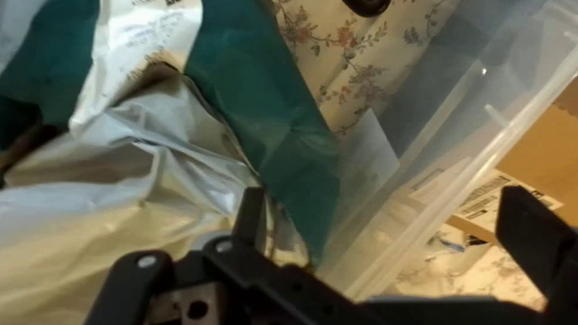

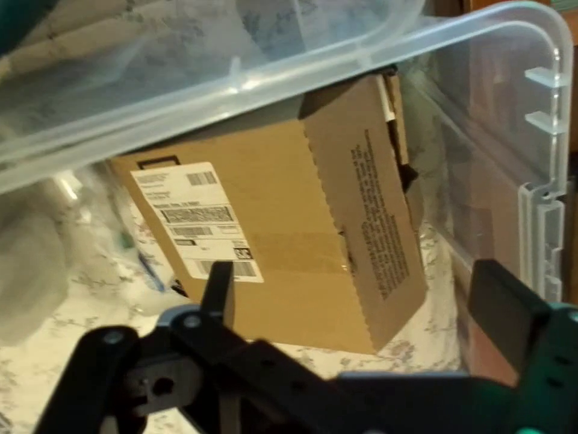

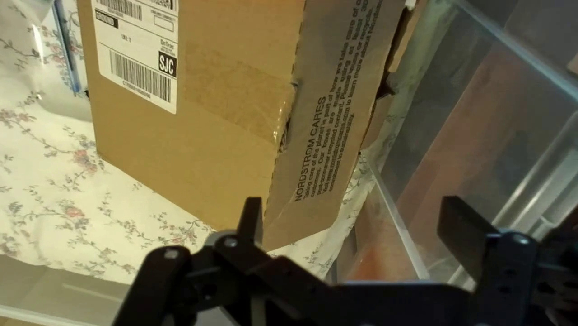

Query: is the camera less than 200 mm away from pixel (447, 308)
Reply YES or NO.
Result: YES
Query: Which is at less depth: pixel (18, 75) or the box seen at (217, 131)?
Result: the box seen at (217, 131)
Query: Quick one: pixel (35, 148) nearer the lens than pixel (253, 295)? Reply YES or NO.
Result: NO
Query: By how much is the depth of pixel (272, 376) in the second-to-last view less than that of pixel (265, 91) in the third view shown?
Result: 163 mm
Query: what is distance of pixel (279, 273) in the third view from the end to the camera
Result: 98 mm
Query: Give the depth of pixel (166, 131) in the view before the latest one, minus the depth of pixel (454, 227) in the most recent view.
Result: 125 mm
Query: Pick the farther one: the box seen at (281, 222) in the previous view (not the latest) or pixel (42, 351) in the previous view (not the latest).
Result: pixel (42, 351) in the previous view (not the latest)
